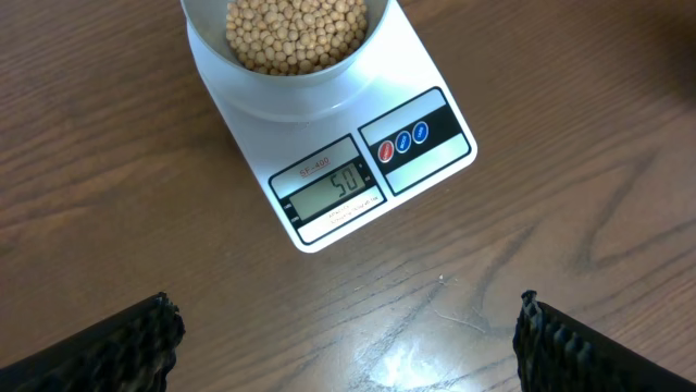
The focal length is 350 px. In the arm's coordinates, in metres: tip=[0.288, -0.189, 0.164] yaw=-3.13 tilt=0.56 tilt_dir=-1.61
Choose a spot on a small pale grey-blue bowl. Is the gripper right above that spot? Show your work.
Small pale grey-blue bowl: at (281, 93)
Going straight down, the gripper lands at: (341, 266)
Error right in the image ≈ -0.040 m
Error up in the image ≈ 0.110 m
Image right, in the arm's axes = (cos(yaw), sin(yaw)) = (cos(-3.13), sin(-3.13)) = (-1.000, -0.012)
Image up, in the arm's axes = (-sin(yaw), cos(yaw)) = (0.012, -1.000)
Move = error right · image right + error up · image up = -0.040 · (-1.000, -0.012) + 0.110 · (0.012, -1.000) = (0.041, -0.110) m
New position = tip + move = (0.288, -0.189) + (0.041, -0.110) = (0.329, -0.299) m
Length of the move = √(0.041² + (-0.110)²) = 0.117 m
Lined up (within 0.02 m)? 0.117 ≥ 0.02, so no
